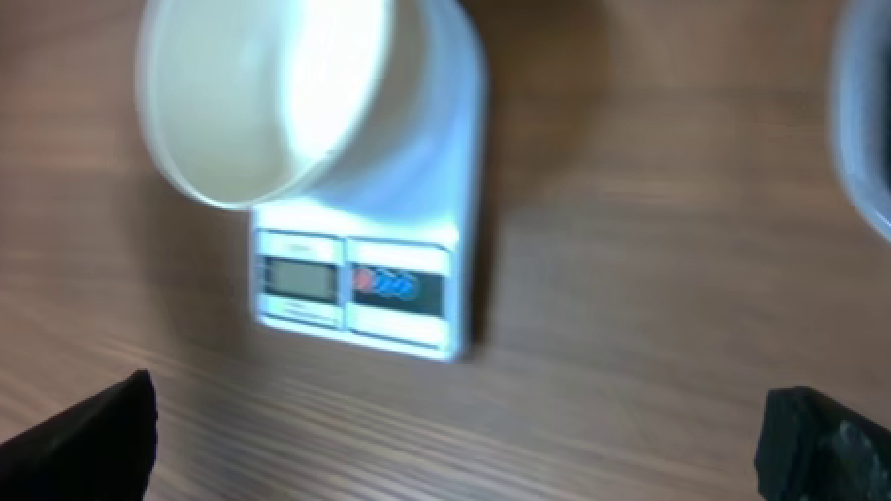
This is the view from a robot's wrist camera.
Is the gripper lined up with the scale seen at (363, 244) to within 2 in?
no

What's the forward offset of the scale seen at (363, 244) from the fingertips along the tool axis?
around 9.7 in

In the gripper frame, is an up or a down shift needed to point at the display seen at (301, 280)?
down

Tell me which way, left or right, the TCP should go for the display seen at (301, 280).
left

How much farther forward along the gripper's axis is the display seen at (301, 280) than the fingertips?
around 10.2 in

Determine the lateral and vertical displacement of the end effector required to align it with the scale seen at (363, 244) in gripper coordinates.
left 2.4 in, down 4.5 in

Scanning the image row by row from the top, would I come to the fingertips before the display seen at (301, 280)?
no

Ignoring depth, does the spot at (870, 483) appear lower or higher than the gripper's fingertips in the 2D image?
lower

